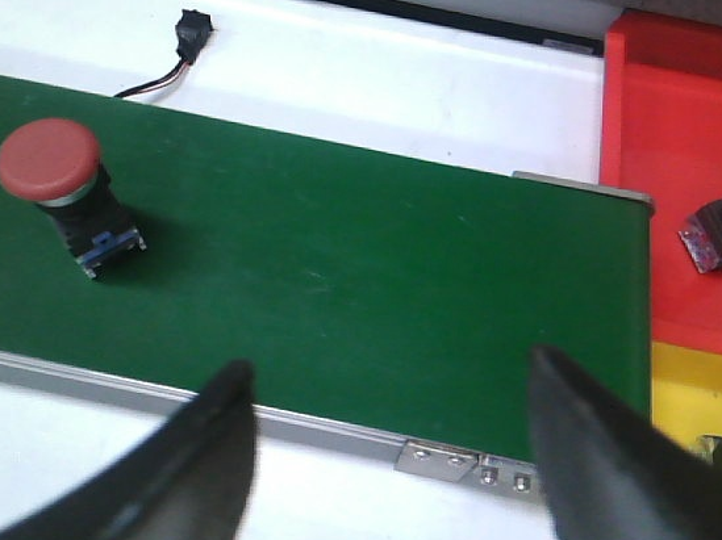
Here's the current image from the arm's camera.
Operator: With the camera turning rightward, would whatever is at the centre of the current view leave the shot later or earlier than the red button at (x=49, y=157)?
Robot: later
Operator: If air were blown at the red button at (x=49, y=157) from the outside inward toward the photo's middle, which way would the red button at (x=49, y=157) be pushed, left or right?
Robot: right
